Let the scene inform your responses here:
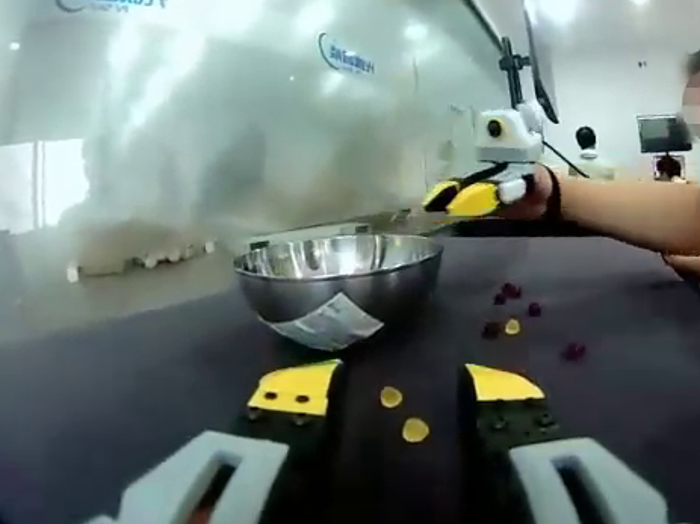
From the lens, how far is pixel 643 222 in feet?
0.87

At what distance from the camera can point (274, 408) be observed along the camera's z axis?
0.266ft

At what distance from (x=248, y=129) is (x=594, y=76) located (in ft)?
13.41

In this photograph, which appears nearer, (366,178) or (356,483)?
(356,483)

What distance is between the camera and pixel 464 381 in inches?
3.95

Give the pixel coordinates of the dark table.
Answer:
[127, 381]

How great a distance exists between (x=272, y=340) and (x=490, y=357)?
219 millimetres

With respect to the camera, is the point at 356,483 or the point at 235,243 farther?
the point at 235,243

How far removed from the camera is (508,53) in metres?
0.91

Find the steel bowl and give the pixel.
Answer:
[339,275]

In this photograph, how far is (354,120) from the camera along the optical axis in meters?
0.84

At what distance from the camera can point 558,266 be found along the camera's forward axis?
47.0 cm

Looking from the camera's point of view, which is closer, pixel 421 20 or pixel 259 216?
pixel 259 216

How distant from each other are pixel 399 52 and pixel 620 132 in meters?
3.39

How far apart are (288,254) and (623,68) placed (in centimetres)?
435.1

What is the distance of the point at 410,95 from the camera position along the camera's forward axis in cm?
107.6

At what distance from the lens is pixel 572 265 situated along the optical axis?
46.6 cm

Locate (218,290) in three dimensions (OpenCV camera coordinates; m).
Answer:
(-0.238, 0.055, 0.542)

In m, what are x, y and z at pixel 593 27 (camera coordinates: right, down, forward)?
(2.497, -2.446, 1.920)
